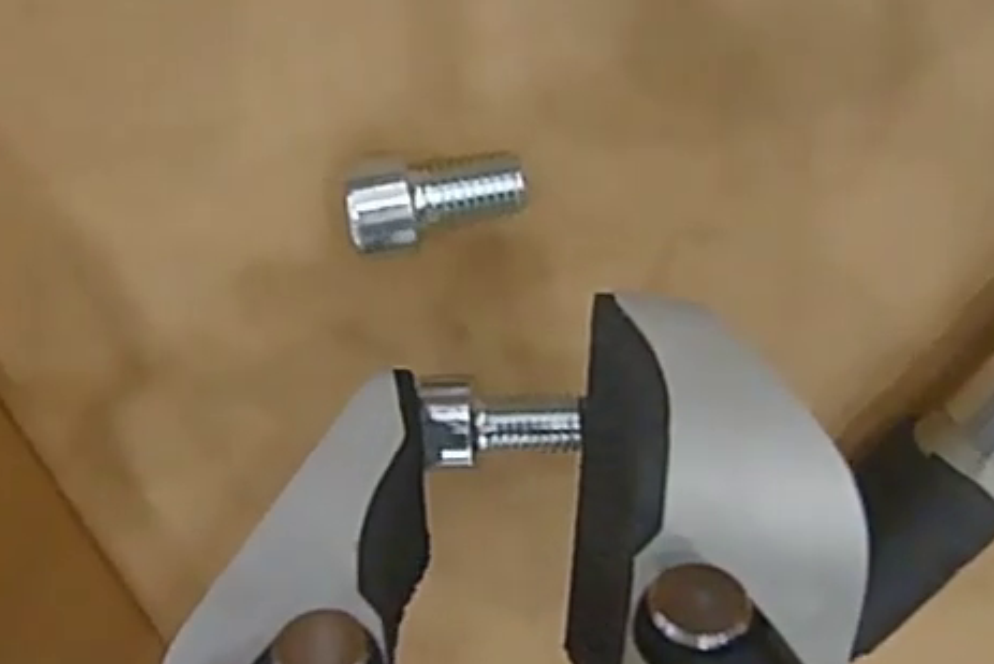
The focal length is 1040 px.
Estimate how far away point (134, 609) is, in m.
0.17
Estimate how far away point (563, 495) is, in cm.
15.7
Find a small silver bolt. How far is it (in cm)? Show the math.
Position in the image: (393, 200)
Edge pixels: (343, 209), (526, 199)
Size in pixels = sqrt((526 - 343)**2 + (209 - 199)**2) = 183 px
Actual size ~ 2.2 cm
Depth = focal length * actual size / size in pixels = 1040 * 2.2 / 183 = 12.5 cm
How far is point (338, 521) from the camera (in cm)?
10.0
